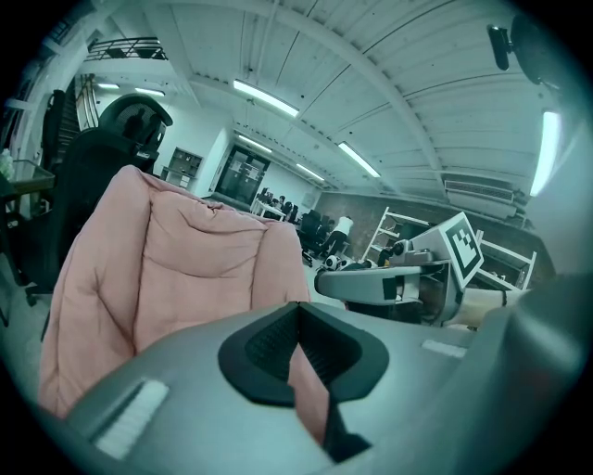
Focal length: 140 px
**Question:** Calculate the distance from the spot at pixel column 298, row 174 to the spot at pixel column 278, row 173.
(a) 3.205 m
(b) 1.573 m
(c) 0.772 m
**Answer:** c

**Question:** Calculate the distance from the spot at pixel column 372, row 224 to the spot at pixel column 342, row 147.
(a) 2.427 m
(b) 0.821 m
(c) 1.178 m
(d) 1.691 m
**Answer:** a

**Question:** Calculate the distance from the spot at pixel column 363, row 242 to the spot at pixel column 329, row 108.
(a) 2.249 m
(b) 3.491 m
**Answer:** b

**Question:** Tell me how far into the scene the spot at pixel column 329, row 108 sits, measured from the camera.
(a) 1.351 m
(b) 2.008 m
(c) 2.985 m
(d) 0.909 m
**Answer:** b

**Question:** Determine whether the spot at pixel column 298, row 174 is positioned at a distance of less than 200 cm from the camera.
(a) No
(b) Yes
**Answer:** a

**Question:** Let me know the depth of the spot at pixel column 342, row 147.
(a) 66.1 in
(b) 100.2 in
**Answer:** b

